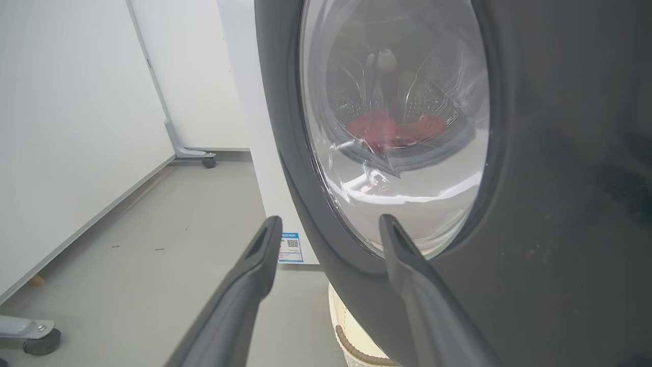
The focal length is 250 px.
[request] depth from camera for the surface at (x=269, y=344)
Give it in cm. A rough figure will do. Say it as you would aloud.
[reply] Forty-eight centimetres.
[request] Need to know if the surface at (x=172, y=61) is further from the camera than the surface at (x=52, y=24).
[reply] Yes.
[request] distance camera the surface at (x=122, y=150)
Give it in cm. A rough figure will do. Say it as you would aloud.
[reply] Eighty-nine centimetres.
[request] The surface at (x=55, y=112) vs the surface at (x=133, y=127), which is nearer the lens?
[reply] The surface at (x=55, y=112).
